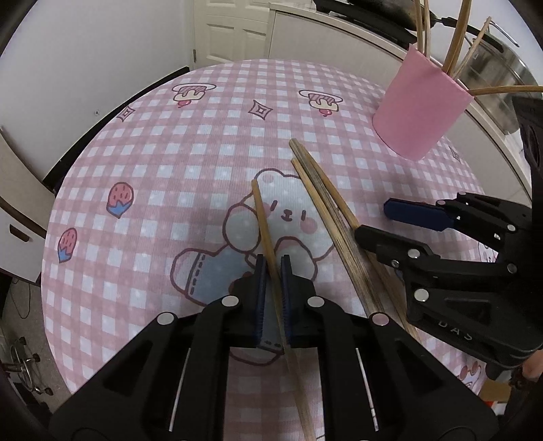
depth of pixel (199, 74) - 0.217 meters
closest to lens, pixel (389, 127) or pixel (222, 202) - Pixel (222, 202)
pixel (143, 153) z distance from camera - 0.151 meters
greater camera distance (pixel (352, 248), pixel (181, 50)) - Pixel (181, 50)
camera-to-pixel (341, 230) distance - 0.142 meters
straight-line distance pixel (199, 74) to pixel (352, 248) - 0.262 meters
